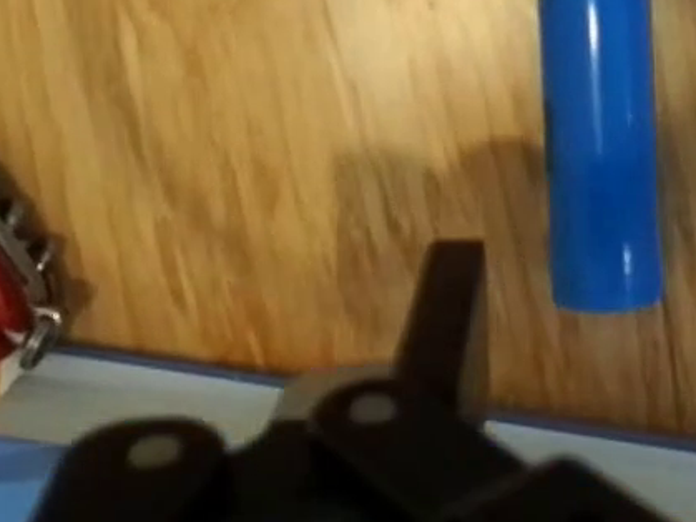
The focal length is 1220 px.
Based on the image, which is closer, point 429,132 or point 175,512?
point 175,512

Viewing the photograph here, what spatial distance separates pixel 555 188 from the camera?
0.620ft

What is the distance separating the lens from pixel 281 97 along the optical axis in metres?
0.205

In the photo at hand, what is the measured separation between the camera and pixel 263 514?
11.6 cm

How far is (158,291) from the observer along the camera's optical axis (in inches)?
8.59

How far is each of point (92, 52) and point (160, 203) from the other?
0.027 m

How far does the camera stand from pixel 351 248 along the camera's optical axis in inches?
8.28

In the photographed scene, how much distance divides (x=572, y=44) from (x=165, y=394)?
88 millimetres

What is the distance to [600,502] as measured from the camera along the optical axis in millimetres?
94

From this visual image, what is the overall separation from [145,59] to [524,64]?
0.203ft

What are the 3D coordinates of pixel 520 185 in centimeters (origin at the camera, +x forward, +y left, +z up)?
(20.2, -2.9, 1.3)

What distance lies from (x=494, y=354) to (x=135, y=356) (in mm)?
61

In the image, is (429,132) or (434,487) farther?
(429,132)

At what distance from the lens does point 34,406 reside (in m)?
0.206

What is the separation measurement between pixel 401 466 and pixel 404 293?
102mm

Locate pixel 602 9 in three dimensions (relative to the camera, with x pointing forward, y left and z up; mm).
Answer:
(178, -38, 38)

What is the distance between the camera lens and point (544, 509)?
94 millimetres

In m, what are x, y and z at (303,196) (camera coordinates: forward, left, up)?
(0.209, 0.007, 0.011)

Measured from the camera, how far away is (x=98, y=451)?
0.377 ft

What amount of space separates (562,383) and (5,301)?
0.090 m
